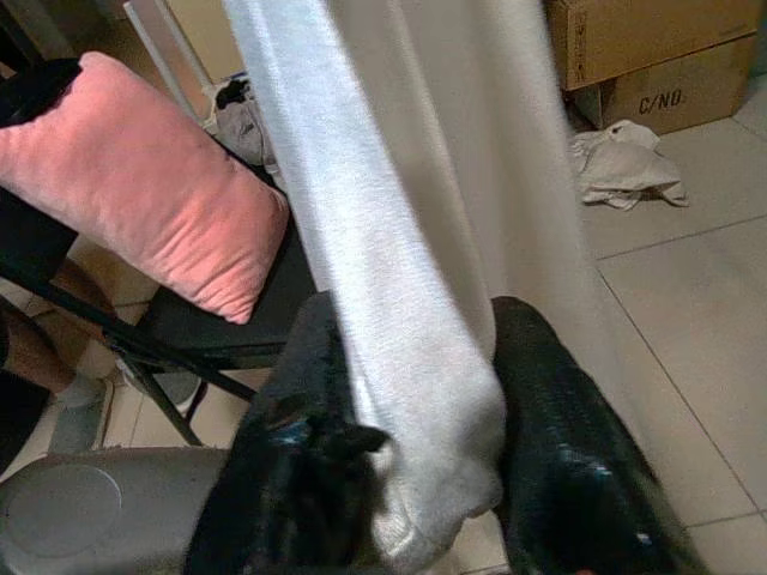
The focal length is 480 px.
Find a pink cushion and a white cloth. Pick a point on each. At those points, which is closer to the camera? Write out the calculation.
Pink cushion: at (115, 162), depth: about 64.5 cm
White cloth: at (618, 164), depth: about 113.3 cm
Comparison: 64.5 < 113.3
Answer: pink cushion
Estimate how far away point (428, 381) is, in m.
0.060
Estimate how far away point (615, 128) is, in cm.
122.7
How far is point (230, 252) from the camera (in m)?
0.722
